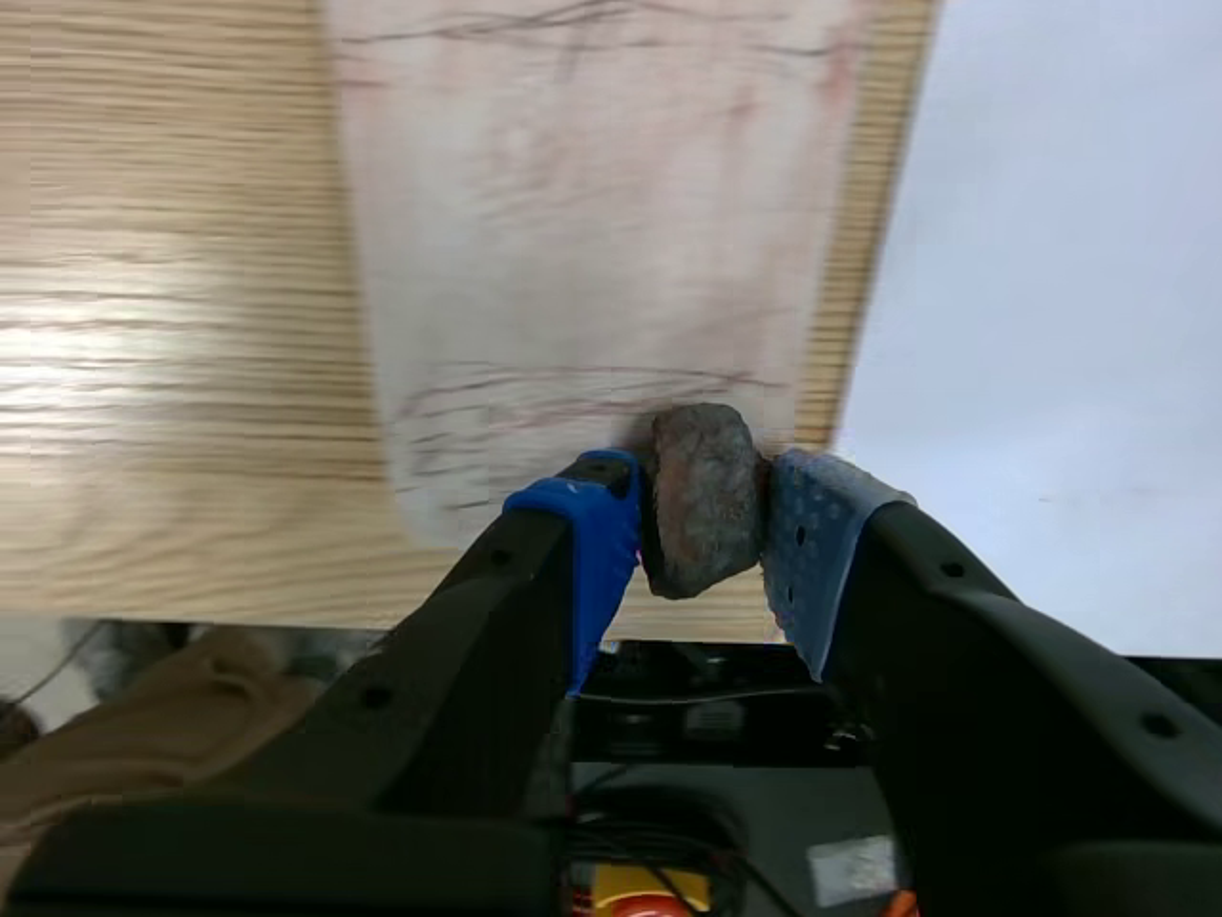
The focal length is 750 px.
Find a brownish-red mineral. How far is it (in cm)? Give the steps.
Position in the image: (705, 480)
Edges: (647, 503), (763, 497)
Size in the image = sqrt((763 - 647)^2 + (503 - 497)^2) = 116 px
True size: about 2.2 cm
Distance = focal length * true size / size in the image = 750 * 2.2 / 116 = 14.2 cm
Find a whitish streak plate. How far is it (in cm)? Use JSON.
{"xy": [594, 213], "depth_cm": 10.6}
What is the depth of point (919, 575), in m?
0.10
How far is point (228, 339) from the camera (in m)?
0.12
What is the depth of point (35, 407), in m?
0.12
